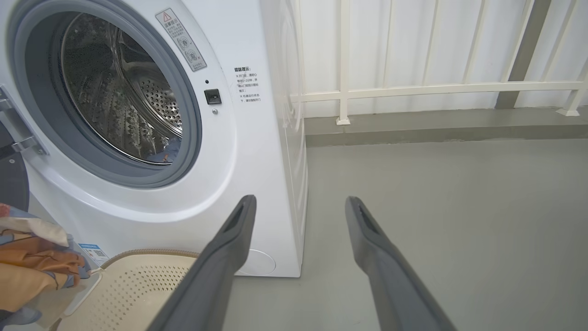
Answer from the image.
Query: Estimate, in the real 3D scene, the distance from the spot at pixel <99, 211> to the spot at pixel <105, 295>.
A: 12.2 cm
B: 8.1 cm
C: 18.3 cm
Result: C
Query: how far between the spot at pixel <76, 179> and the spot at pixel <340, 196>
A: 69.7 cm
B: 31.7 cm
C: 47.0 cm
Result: A
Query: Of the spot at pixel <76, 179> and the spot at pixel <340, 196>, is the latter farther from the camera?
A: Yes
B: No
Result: A
